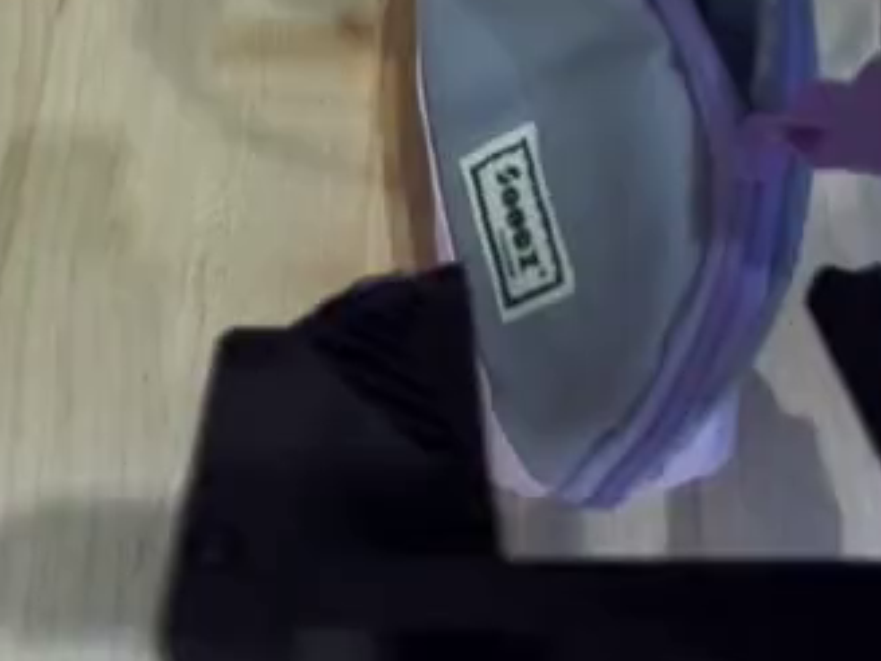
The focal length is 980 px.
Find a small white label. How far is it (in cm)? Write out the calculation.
Position in the image: (500, 167)
Opposite edges: (495, 138), (539, 307)
Size in pixels = sqrt((539 - 495)**2 + (307 - 138)**2) = 175 px
Physical size ~ 4.0 cm
Distance = focal length * physical size / size in pixels = 980 * 4.0 / 175 = 22.4 cm
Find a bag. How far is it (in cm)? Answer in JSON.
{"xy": [608, 49], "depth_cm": 19.8}
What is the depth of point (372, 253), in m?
0.266
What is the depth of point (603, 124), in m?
0.198
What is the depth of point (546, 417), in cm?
20.7
